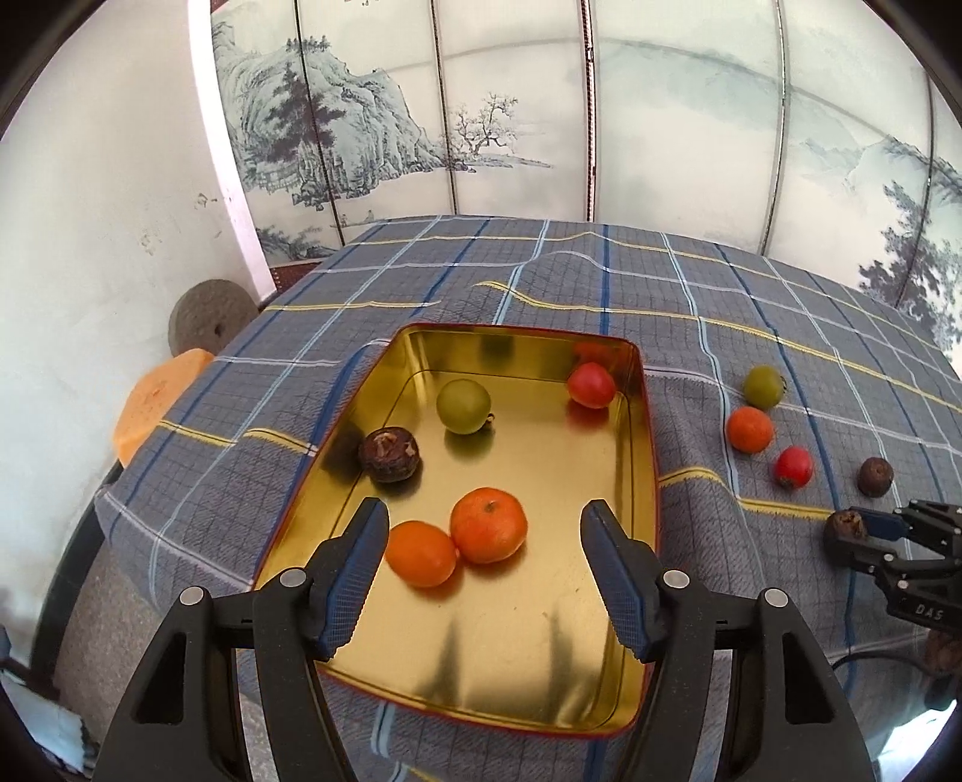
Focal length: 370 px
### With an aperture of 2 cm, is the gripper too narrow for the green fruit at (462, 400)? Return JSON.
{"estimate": true}

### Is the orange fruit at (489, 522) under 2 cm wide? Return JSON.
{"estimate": false}

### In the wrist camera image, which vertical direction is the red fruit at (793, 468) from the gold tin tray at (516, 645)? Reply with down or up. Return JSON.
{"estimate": "up"}

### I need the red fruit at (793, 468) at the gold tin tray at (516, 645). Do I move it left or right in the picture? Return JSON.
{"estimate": "left"}

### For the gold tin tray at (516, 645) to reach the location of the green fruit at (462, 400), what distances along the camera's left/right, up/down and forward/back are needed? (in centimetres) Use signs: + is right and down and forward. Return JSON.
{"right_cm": -3.0, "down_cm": -12.4, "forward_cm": 8.0}

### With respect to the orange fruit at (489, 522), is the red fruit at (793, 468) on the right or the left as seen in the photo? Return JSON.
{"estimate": "right"}

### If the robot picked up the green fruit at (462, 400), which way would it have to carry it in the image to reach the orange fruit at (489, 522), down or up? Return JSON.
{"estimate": "down"}

